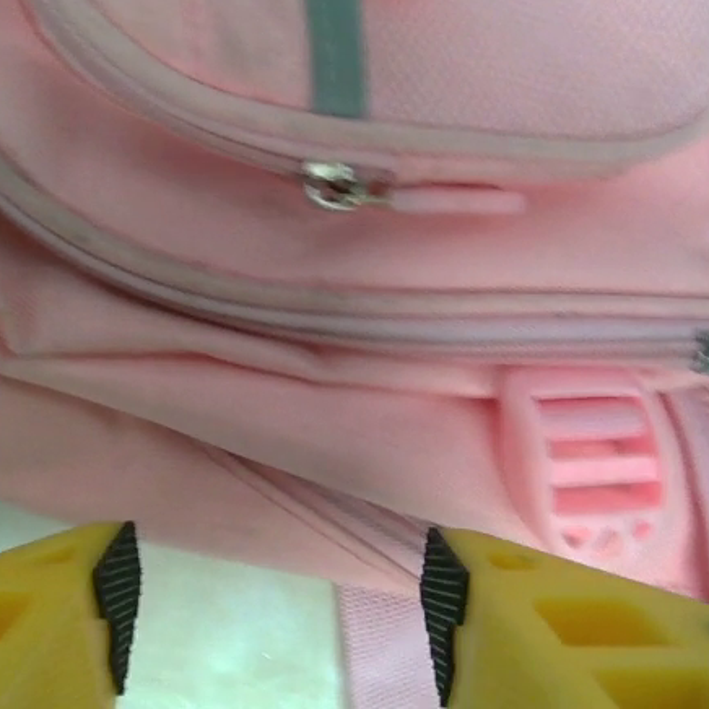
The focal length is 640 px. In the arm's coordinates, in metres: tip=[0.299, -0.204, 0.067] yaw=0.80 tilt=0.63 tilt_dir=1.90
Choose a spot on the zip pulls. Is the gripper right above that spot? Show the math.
Zip pulls: pixel (337, 184)
Spot straight below the gripper: (230, 515)
Gap right in the picture ≈ 0.009 m
Gap up in the picture ≈ 0.057 m
Picture right, in the arm's axes = (cos(yaw), sin(yaw)) = (cos(0.80), sin(0.80)) = (0.697, 0.717)
Picture up, in the arm's axes = (-sin(yaw), cos(yaw)) = (-0.717, 0.697)
Move = gap right × picture right + gap up × picture up = 0.009 × (0.697, 0.717) + 0.057 × (-0.717, 0.697) = (-0.035, 0.046) m
New position = tip + move = (0.299, -0.204) + (-0.035, 0.046) = (0.264, -0.158) m
Distance to move = √((-0.035)² + 0.046²) = 0.058 m
Lined up (within 0.02 m)? 0.058 ≥ 0.02, so no
